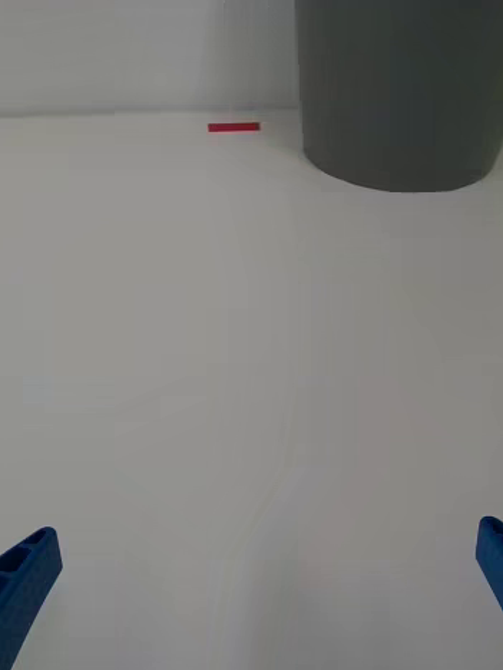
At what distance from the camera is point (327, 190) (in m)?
0.42

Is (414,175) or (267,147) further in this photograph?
(267,147)

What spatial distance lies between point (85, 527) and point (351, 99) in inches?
12.60

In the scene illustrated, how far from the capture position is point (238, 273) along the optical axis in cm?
34.2

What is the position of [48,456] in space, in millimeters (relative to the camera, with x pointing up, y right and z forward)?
(-52, -86, 239)

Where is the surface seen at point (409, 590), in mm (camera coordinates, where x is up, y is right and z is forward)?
(-90, 55, 189)

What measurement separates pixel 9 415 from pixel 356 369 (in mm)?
164

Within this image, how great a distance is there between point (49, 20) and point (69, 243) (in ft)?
0.79

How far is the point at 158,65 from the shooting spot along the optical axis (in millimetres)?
519

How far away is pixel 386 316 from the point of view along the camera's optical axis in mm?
307

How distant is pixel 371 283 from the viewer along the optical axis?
33.1 cm

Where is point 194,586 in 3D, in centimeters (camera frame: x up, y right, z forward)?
(-8.9, -2.0, 19.3)

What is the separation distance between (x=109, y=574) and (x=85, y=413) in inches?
3.22

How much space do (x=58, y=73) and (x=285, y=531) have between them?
472 mm

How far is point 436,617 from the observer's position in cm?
18.1

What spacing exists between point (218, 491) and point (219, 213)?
0.23 meters

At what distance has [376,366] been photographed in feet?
0.91

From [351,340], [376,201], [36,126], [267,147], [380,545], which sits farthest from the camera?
[36,126]

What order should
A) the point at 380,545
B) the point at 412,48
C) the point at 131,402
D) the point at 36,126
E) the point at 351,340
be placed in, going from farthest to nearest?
the point at 36,126, the point at 412,48, the point at 351,340, the point at 131,402, the point at 380,545

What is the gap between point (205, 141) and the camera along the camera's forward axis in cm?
49.3

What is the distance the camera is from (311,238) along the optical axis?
1.216 ft

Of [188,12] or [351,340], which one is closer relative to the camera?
[351,340]
